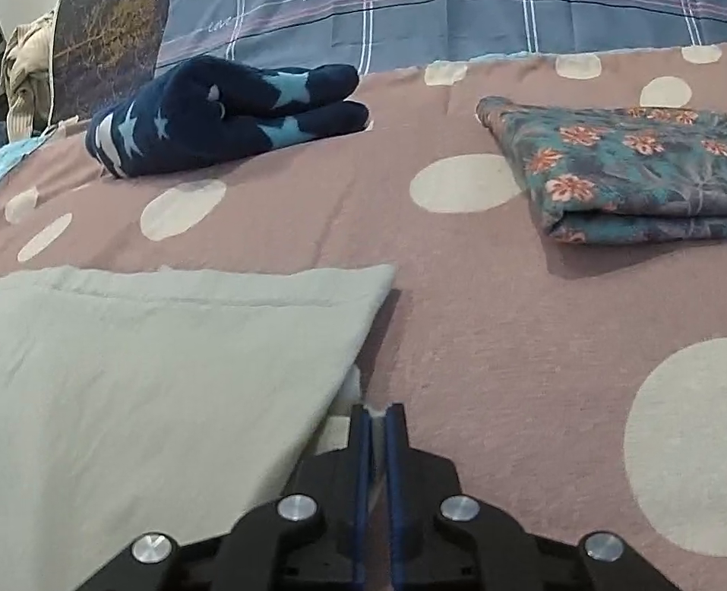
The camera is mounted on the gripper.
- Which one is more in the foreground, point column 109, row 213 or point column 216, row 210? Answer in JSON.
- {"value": "point column 216, row 210"}
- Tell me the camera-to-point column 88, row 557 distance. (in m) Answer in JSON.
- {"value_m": 0.120}
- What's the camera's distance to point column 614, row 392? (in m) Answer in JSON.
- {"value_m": 0.124}
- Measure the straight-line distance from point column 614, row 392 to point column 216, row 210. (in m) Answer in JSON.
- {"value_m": 0.257}
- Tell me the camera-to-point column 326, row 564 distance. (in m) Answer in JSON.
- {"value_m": 0.069}
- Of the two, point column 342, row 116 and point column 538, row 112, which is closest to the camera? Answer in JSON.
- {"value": "point column 538, row 112"}
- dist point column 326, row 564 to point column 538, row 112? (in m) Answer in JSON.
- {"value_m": 0.269}
